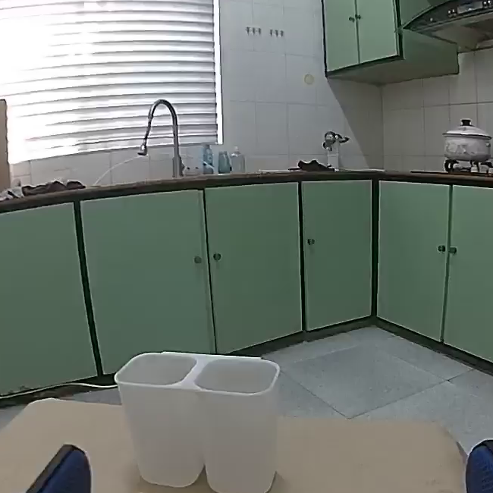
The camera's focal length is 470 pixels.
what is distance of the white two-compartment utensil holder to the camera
Maybe 40.8 cm.
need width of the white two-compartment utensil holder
Best guess: 14.0 cm.
